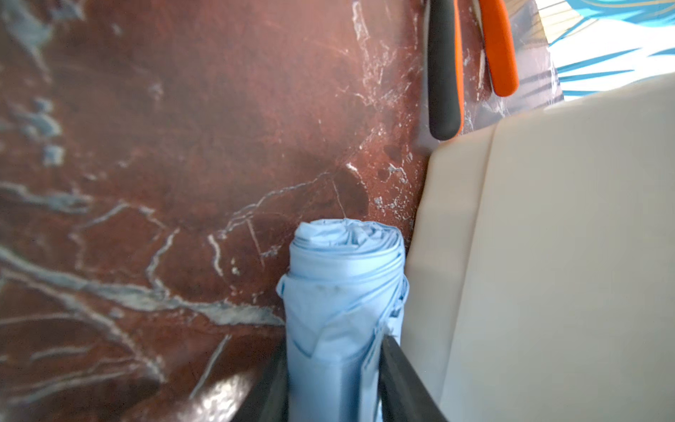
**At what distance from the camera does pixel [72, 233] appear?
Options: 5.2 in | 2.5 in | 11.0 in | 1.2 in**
2.5 in

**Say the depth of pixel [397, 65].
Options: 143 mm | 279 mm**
143 mm

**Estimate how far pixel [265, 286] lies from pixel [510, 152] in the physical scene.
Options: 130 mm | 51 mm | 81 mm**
130 mm

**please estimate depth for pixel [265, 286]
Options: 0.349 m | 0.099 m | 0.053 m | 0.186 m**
0.099 m

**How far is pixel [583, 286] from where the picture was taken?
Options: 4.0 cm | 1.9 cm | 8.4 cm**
8.4 cm

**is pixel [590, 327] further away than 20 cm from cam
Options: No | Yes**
No

